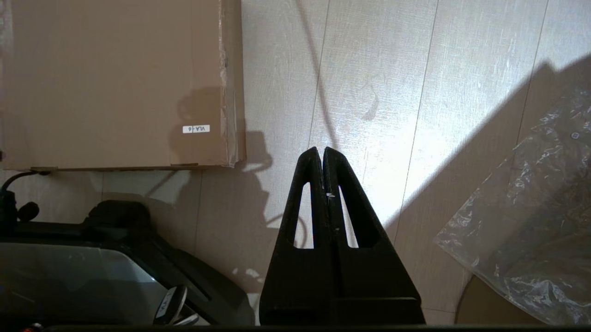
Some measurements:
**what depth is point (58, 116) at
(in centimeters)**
Approximately 42.9cm

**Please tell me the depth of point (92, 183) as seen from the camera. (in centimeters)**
Approximately 61.1cm

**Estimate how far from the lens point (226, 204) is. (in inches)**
Approximately 23.8in

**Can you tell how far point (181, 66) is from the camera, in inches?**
Approximately 16.7in

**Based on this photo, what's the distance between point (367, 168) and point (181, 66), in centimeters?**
Approximately 37.3cm

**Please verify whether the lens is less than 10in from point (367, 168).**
No

